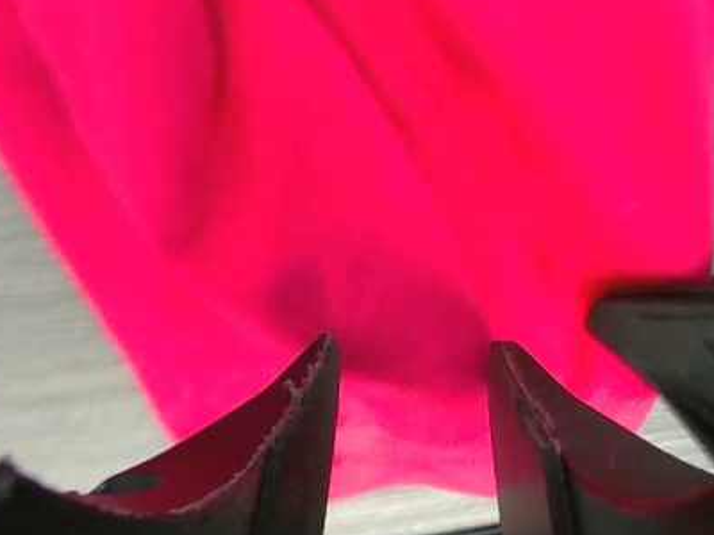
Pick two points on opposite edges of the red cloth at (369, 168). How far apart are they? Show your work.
Actual span ~ 15.8 cm
Opposite edges: (8, 168), (713, 168)
Span in the image = 713 - 8 = 705 px
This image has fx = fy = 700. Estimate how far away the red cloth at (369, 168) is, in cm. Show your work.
Depth = focal length * actual span / span in the image = 700 * 15.8 / 705 = 15.7 cm
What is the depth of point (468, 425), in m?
0.191
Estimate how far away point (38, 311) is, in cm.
16.5
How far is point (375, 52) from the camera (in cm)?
15.0
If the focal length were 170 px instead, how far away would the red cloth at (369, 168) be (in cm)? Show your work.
Depth = focal length * actual span / span in the image = 170 * 15.8 / 705 = 3.8 cm
